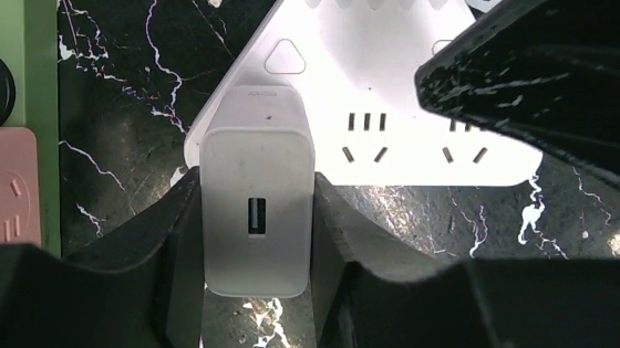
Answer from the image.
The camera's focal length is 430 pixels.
The white adapter @ column 257, row 150: how wide? Answer in cm. A rough figure will do. Format: JSON
=> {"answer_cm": 3}
Which is closer to where the photo was taken from, the white adapter @ column 257, row 150 or the green power strip @ column 11, row 20? Format: JSON
=> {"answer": "white adapter"}
From the white adapter @ column 257, row 150, how far is the white triangular power strip @ column 372, row 3? Answer in cm. A rough figure will do. Format: JSON
=> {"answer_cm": 8}
What is the depth value of the white triangular power strip @ column 372, row 3? Answer in cm. A rough figure will do. Format: JSON
=> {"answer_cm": 16}
